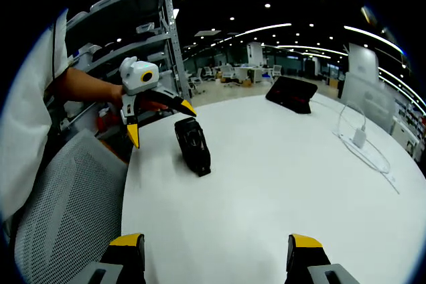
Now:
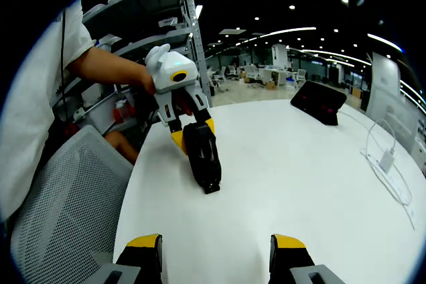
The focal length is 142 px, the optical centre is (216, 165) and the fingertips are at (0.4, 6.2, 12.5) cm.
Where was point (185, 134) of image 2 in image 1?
[176, 128]
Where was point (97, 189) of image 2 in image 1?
[96, 190]
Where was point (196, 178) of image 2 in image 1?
[189, 165]
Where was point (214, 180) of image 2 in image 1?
[205, 165]
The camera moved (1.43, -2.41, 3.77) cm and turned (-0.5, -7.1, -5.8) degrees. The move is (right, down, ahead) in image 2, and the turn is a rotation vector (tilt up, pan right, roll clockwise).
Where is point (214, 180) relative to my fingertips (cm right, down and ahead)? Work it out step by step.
Match in image 1: (205, 165)
Lens distortion: small
With the camera's turn undone = (205, 165) rotated by (0.5, 7.1, 5.8) degrees = (223, 164)
Parallax in y = 164 - 180 = -16 px
Pixels from centre = 164 - 165 = -1 px
Depth = (focal length · move down - pixels from centre · move ahead) / parallax = (142 · (-2.41) - (-1) · 3.77) / (-16) = (-342.22 - (-3.77)) / (-16) = -338.45 / (-16) = 21.2 cm
Right of the camera = (x - centre x) · depth / focal length = (214 - 216) · 21.2 / 142 = -0.3 cm
Down from the camera = (y - centre y) · depth / focal length = (180 - 165) · 21.2 / 142 = 2.2 cm
From the fingertips = (right, down, depth) - fingertips = (-0.3, 2.2, 21.2) - (0.4, 6.2, 12.5) = (-0.7, -4.0, 8.7) cm
Between the fingers? no
